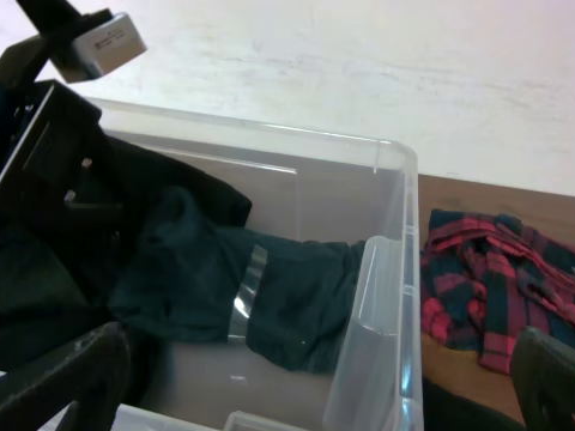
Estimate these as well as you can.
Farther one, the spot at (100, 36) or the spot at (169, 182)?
spot at (169, 182)

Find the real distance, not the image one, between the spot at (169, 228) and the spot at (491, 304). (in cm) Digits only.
25.0

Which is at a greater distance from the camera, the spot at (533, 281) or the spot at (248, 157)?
spot at (248, 157)

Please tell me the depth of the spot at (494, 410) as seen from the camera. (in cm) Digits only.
25.6

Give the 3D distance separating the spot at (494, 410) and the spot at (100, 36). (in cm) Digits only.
34.2

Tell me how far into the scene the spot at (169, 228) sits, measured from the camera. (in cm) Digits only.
29.7

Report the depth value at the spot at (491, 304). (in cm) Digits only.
28.4

